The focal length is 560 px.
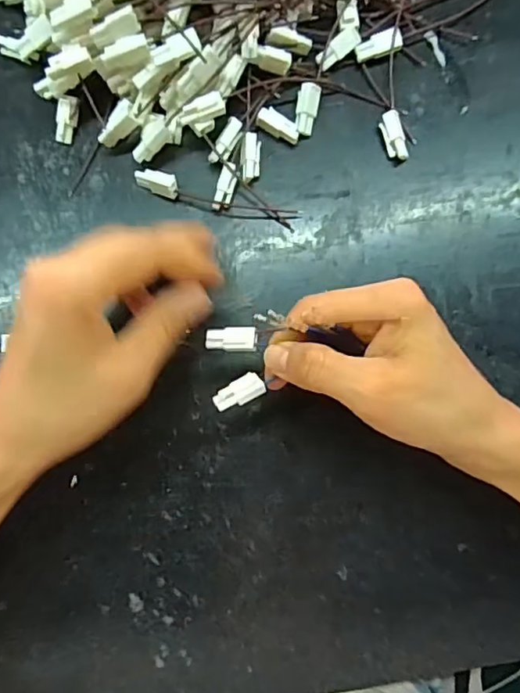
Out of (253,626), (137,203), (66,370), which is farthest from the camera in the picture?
(137,203)

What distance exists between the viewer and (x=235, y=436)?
309mm

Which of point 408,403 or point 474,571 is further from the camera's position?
point 474,571

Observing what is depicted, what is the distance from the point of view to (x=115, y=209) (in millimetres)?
326

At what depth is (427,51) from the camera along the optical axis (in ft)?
1.11

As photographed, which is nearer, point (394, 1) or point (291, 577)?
point (291, 577)

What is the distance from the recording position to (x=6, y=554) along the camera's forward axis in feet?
1.00

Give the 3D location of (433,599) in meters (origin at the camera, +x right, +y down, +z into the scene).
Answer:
(0.093, 0.137, 0.296)

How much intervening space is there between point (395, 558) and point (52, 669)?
0.657 feet

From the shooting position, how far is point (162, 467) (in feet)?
1.01

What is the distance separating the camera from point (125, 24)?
0.968 ft

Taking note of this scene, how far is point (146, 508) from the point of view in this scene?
30.5cm

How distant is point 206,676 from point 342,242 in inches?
9.88

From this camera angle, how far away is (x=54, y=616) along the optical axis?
0.979 ft

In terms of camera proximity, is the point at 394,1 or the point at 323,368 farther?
the point at 394,1

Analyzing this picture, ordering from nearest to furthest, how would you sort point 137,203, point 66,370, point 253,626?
point 66,370, point 253,626, point 137,203

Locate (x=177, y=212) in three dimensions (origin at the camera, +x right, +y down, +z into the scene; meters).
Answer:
(-0.048, -0.075, 0.327)

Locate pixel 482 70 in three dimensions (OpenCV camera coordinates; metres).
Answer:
(0.125, -0.154, 0.337)

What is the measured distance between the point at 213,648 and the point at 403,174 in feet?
0.93

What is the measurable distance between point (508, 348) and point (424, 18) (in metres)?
0.19

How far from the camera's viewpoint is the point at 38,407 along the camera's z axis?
225mm

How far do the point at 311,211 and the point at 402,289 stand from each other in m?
0.10

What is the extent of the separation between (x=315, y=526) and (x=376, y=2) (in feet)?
0.97
